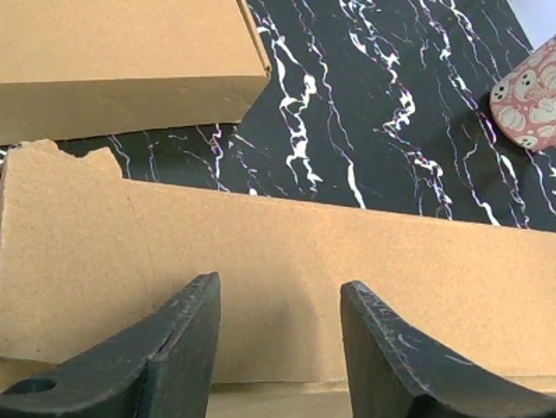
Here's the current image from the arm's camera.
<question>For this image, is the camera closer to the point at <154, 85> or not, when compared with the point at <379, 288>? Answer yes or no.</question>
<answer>No</answer>
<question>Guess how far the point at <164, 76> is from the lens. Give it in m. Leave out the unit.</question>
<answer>0.338</answer>
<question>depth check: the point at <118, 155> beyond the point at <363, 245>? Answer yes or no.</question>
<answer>Yes</answer>
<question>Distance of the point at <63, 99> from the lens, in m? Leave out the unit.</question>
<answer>0.321</answer>
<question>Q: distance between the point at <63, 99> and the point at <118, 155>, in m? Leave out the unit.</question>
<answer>0.059</answer>
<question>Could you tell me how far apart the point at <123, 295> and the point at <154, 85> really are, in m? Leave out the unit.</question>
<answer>0.226</answer>
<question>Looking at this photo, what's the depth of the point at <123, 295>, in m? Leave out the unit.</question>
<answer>0.142</answer>
